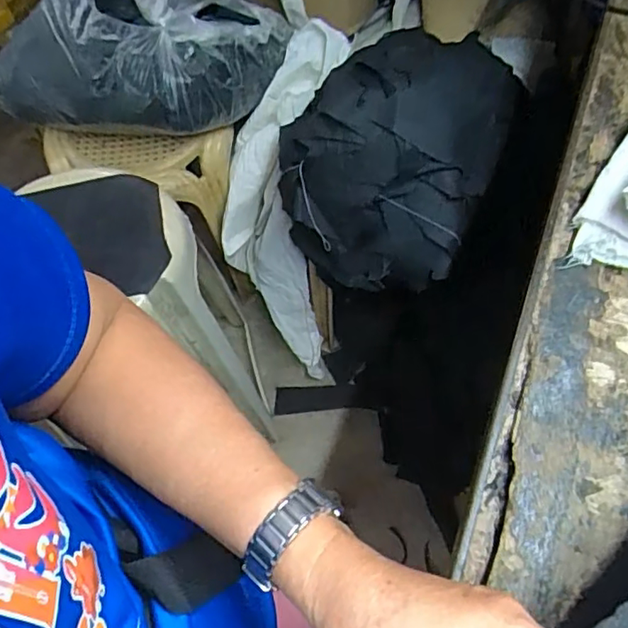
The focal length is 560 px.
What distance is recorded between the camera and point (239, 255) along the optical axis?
3.595 feet

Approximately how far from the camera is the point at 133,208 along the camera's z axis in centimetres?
75.1

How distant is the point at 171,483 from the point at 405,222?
54.9cm

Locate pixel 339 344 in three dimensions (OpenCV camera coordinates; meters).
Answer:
(0.054, 0.065, 1.211)

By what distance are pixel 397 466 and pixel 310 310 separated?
35.0 cm

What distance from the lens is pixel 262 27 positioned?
900 millimetres

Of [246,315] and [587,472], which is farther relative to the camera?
[246,315]

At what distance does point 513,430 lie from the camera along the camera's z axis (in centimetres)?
37.8

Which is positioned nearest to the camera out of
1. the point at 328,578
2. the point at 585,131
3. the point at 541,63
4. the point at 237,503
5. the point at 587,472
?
the point at 328,578

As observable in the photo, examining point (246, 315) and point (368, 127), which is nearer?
point (368, 127)

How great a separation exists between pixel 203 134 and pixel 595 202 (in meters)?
0.696

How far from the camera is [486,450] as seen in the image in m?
0.378

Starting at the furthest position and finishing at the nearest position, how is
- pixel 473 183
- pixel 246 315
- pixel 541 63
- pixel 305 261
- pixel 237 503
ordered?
1. pixel 246 315
2. pixel 305 261
3. pixel 541 63
4. pixel 473 183
5. pixel 237 503

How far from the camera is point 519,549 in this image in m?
0.339

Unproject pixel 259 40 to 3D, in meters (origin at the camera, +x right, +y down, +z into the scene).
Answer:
(-0.089, -0.441, 0.906)

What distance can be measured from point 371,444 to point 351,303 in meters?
0.294

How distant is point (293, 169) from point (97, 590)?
27.95 inches

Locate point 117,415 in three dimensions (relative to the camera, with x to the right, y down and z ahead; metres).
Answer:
(-0.104, 0.053, 0.295)

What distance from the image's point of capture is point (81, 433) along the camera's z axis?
30.8 centimetres

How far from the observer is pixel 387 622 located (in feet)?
0.741

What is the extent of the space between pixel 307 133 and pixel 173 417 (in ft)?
1.881

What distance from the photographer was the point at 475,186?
71.6 cm

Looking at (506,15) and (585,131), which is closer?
(585,131)
